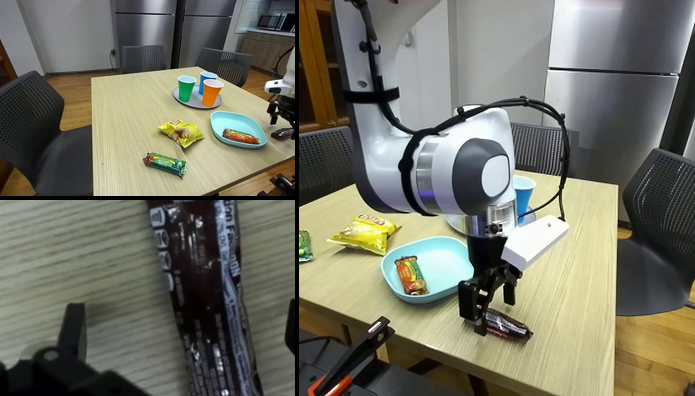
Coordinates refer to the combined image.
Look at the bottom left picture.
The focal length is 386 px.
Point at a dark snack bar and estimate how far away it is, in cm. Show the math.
Location: (203, 288)
Edges: (162, 273), (241, 265)
Size in pixels = sqrt((241 - 162)**2 + (273 - 265)**2) = 79 px
Real size ~ 3.0 cm
Depth = focal length * real size / size in pixels = 386 * 3.0 / 79 = 14.7 cm
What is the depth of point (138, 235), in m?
0.16
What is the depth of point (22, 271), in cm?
16.2
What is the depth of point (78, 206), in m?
0.16
